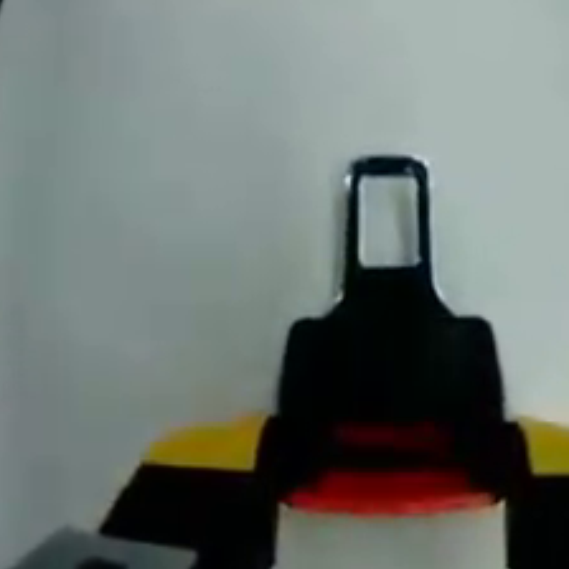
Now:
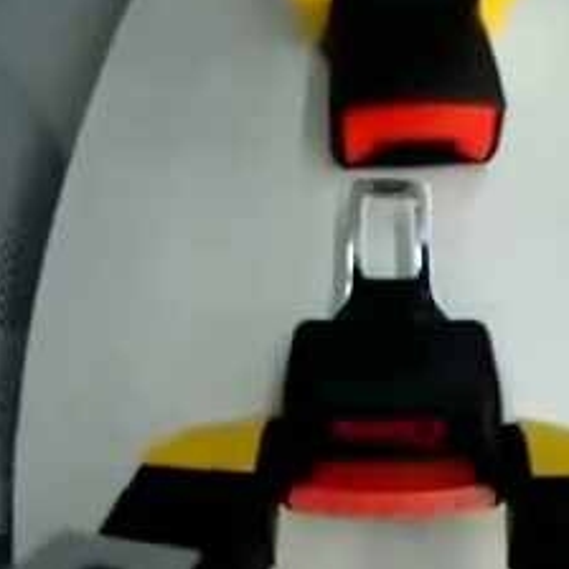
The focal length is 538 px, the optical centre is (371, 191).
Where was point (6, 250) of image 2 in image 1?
out of view
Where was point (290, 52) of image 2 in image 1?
out of view
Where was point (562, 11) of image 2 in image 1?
out of view
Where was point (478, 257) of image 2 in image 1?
out of view
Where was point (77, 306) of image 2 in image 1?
out of view
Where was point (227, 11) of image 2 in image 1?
out of view
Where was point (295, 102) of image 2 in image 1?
out of view
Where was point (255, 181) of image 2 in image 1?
out of view
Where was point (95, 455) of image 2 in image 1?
[36, 59]
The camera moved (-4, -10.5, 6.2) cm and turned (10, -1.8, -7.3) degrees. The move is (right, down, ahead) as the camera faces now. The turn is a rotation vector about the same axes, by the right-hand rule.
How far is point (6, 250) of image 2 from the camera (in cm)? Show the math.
In image 1: out of view, so can't triangulate
Depth: about 15.3 cm
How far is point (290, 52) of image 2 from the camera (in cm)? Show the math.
In image 1: out of view, so can't triangulate
Depth: about 19.1 cm
